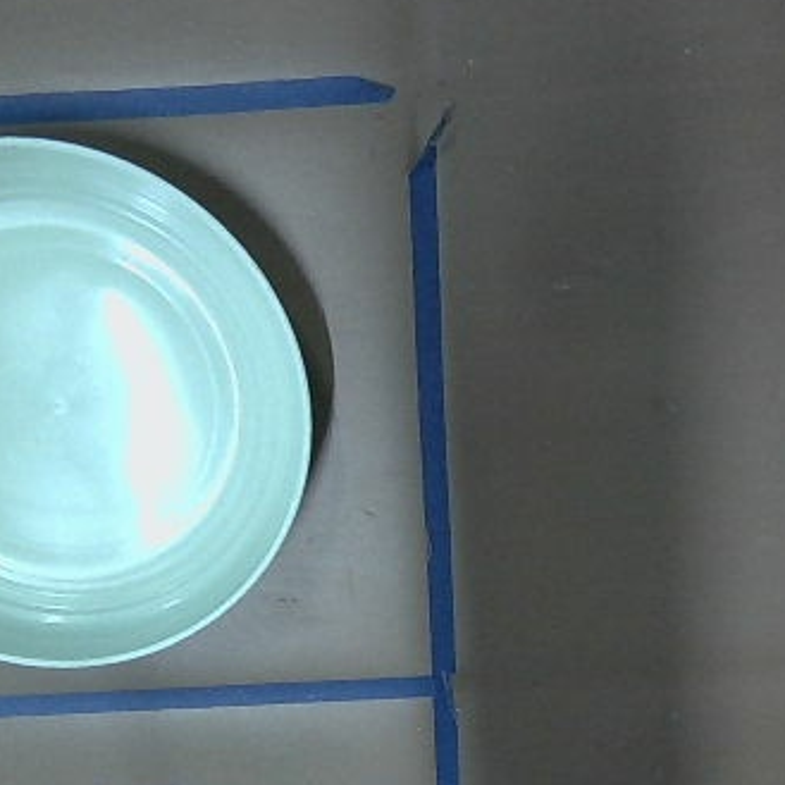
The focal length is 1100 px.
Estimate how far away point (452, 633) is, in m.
0.452
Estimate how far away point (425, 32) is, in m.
0.386
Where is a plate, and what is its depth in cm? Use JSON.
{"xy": [41, 382], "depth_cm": 41.7}
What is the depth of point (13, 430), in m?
0.422
